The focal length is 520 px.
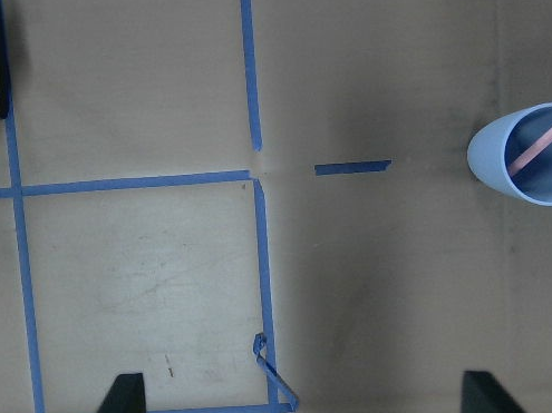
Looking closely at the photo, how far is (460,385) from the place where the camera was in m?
0.525

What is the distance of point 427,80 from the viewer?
49.1 cm

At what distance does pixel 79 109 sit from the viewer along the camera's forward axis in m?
0.497

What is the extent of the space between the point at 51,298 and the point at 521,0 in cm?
54.0

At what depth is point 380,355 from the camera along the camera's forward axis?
1.714 ft

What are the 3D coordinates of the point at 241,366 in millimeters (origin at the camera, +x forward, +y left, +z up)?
(525, 35, -162)

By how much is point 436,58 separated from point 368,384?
0.328 m

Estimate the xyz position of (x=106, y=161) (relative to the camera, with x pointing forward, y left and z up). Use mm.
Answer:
(503, 166, 44)

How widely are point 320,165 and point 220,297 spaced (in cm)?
16.5

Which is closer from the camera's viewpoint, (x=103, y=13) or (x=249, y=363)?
(x=103, y=13)

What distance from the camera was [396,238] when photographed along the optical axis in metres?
0.509

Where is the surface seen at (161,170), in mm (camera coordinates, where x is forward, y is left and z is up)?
(503, 113, 35)

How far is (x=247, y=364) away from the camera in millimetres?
525

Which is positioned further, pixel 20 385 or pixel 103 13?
pixel 20 385

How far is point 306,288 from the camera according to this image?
515 millimetres

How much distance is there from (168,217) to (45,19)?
0.739 ft

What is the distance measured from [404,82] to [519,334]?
27.4cm

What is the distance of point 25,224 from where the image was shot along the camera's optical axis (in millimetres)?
510

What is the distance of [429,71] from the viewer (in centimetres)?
49.0

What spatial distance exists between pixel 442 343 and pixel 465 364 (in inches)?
1.27
